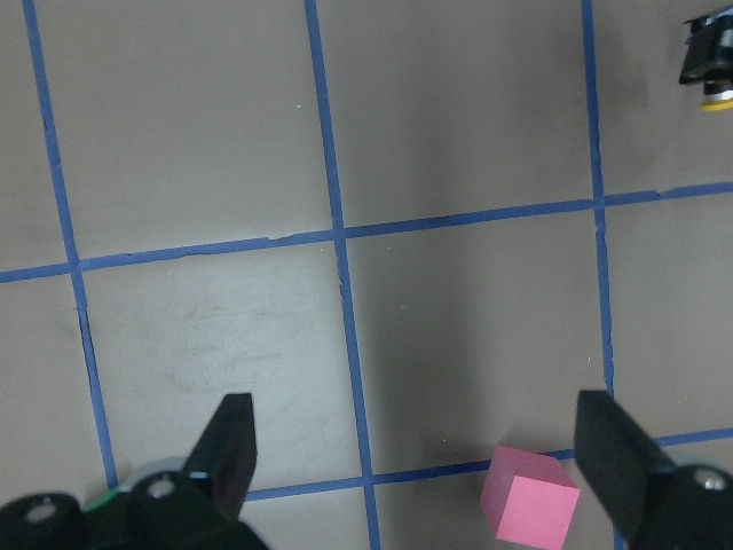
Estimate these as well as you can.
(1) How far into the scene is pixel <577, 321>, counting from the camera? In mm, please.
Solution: 502
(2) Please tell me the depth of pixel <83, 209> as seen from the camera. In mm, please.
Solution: 474
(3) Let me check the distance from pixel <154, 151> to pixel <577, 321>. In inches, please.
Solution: 16
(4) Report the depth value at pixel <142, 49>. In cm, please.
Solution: 46
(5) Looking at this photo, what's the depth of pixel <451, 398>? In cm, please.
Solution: 51
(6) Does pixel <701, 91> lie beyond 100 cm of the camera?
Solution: no
